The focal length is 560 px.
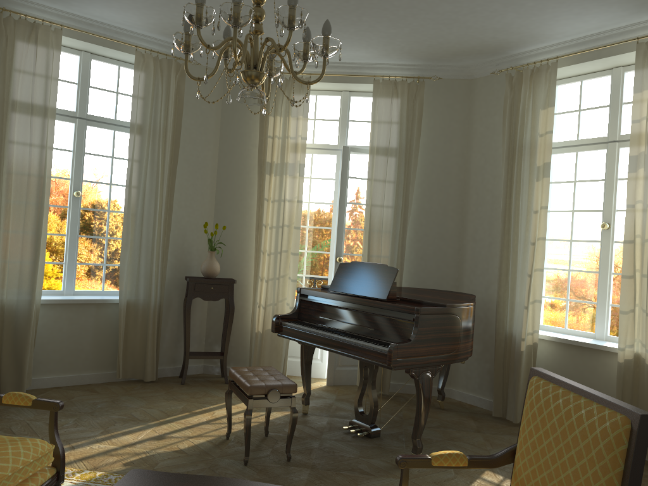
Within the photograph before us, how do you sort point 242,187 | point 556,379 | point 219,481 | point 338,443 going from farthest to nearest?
point 242,187
point 338,443
point 219,481
point 556,379

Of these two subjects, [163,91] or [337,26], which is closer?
[337,26]

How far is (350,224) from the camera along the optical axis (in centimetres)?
636

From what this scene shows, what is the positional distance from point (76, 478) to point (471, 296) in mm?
3470

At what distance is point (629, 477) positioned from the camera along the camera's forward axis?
1726mm

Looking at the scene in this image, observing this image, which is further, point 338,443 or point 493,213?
point 493,213

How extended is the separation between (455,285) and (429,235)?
0.62 m

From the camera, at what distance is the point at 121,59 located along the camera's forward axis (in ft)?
19.7

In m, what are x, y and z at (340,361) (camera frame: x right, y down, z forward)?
(0.18, 1.34, 6.33)

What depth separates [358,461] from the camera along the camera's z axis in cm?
408

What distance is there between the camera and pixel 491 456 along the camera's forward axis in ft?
7.72

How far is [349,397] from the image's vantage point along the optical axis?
5.83 meters

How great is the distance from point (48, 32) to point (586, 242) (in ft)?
17.7

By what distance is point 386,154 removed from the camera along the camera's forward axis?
606 centimetres

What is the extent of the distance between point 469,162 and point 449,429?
2812mm

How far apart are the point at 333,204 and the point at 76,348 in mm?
3157

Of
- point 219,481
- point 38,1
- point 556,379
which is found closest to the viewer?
point 556,379

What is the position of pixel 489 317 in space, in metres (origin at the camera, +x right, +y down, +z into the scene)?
(1.71, 0.77, 5.80)

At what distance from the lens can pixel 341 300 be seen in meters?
4.65

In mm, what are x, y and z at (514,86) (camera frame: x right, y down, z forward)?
(1877, -1541, 5521)

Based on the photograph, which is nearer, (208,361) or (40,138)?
(40,138)

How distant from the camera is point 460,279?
6115 millimetres

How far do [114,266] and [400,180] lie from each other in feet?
10.6
